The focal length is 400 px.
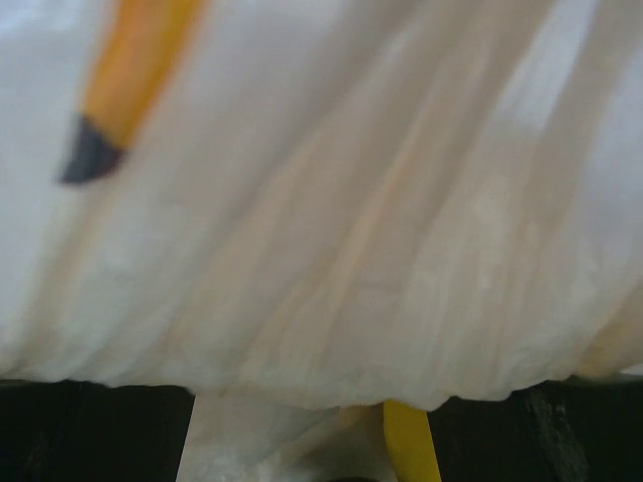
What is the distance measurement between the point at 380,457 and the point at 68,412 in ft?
0.523

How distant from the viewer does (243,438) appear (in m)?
0.174

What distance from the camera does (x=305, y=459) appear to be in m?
0.179

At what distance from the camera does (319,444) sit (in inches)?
7.12

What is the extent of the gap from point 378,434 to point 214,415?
77 millimetres

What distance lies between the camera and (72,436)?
0.064 meters

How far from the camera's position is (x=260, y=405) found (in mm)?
176

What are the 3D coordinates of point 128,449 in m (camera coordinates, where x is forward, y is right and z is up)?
(0.080, -0.040, -0.042)

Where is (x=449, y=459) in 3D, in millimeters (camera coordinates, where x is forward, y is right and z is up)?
(91, 29, -50)

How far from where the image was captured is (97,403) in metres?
0.072

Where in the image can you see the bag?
(332, 201)

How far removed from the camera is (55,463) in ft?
0.206

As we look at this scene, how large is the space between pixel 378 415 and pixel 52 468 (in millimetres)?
150

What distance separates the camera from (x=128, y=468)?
8.1 centimetres
